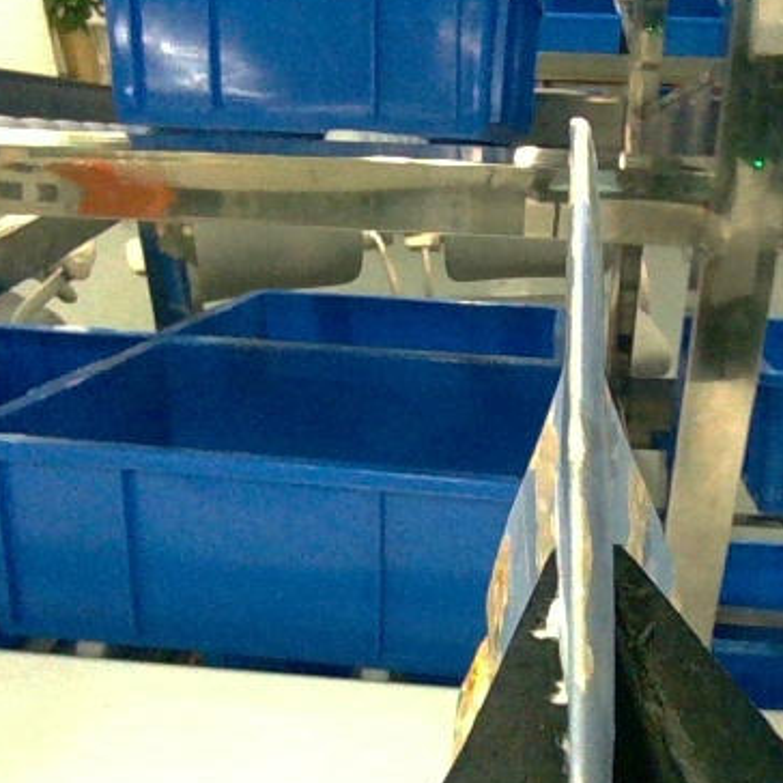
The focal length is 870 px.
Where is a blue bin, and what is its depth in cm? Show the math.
Position in the image: (263, 13)
Edges: (108, 9), (536, 26)
Apparent size = sqrt((536 - 108)^2 + (26 - 9)^2) = 428 px
Actual size: about 35.8 cm
Depth = focal length * actual size / apparent size = 870 * 35.8 / 428 = 72.8 cm
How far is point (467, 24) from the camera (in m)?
0.682
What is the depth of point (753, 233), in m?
0.425
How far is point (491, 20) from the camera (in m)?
0.683
